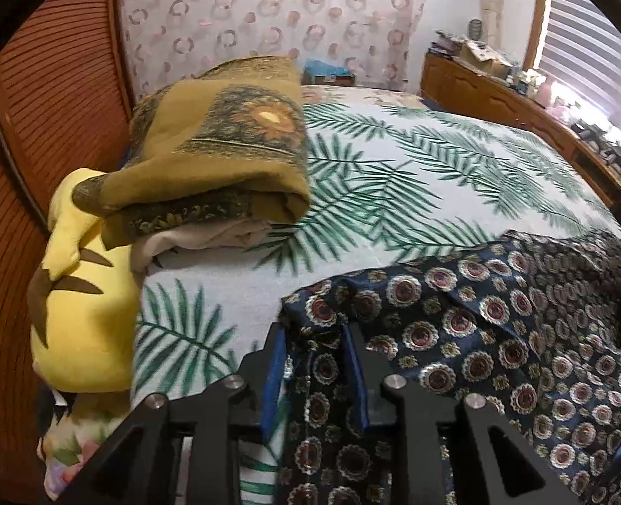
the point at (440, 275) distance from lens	122 mm
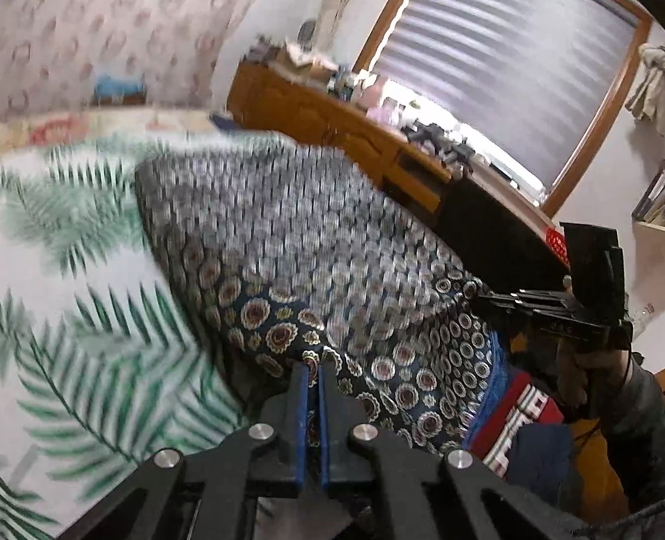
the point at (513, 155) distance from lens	1337 mm
